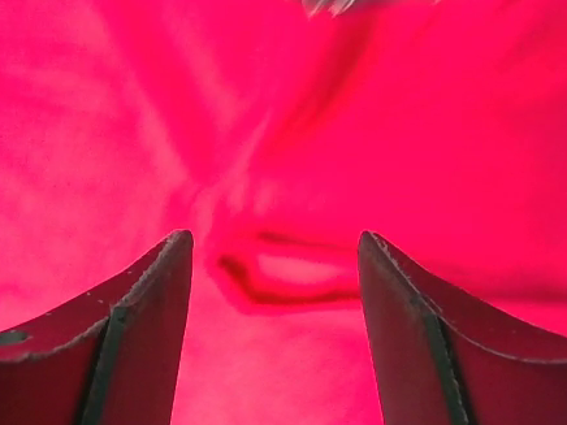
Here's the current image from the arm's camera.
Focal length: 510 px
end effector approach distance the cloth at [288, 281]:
4 centimeters
